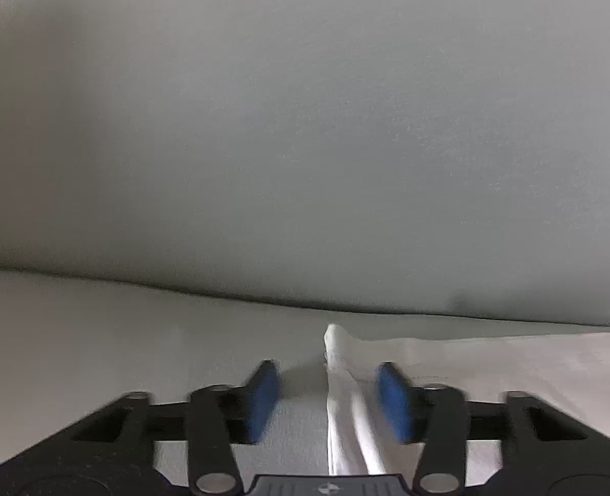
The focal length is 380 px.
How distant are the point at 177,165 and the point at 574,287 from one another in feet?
0.754

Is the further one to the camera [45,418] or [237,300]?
[237,300]

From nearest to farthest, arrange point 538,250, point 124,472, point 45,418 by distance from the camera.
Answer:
point 124,472, point 45,418, point 538,250

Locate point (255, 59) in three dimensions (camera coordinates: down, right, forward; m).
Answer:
(-0.089, -0.024, 0.163)

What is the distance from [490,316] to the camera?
19.2 centimetres

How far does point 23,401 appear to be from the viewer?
13.5 cm

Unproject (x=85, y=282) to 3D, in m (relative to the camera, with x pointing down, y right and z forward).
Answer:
(0.017, -0.125, 0.192)

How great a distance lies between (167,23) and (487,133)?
0.542 ft

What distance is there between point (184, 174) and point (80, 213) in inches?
2.93

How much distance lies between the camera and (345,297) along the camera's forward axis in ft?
0.648

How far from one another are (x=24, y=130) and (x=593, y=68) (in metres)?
0.326

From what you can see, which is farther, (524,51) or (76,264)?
(76,264)

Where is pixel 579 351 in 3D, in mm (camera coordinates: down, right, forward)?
(52, 144, 158)

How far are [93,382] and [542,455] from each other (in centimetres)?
17.1

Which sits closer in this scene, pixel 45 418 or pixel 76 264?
pixel 45 418

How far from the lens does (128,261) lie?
0.204 meters

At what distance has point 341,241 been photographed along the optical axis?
0.189 metres

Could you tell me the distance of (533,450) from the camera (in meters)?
0.058

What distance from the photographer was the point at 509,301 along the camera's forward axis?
189mm

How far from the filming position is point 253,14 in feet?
0.504

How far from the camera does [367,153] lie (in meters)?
0.173

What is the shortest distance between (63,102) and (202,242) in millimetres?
120

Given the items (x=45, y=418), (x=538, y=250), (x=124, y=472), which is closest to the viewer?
(x=124, y=472)
